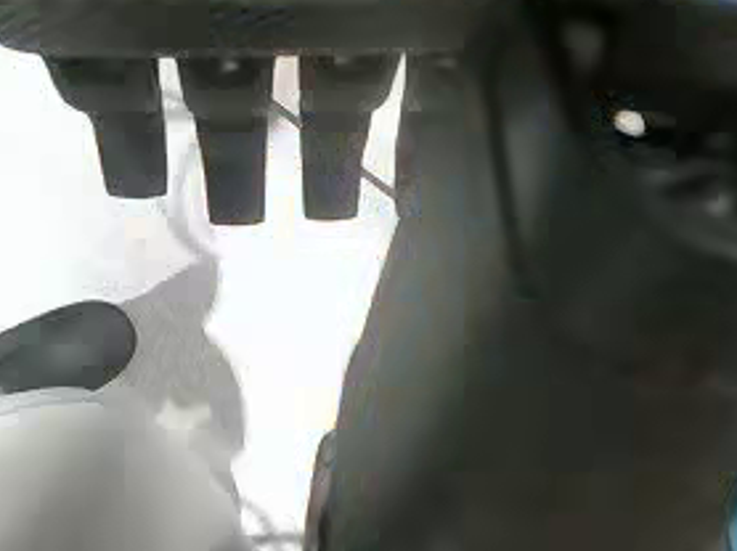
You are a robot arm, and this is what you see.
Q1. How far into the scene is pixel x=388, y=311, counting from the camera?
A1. ~7cm.

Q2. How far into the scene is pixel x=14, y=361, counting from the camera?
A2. ~45cm.

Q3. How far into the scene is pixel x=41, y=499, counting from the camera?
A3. ~11cm.

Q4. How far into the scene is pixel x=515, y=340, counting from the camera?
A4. ~5cm.

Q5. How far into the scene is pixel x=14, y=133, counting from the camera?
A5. ~55cm.

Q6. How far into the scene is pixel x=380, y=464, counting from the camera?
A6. ~7cm.

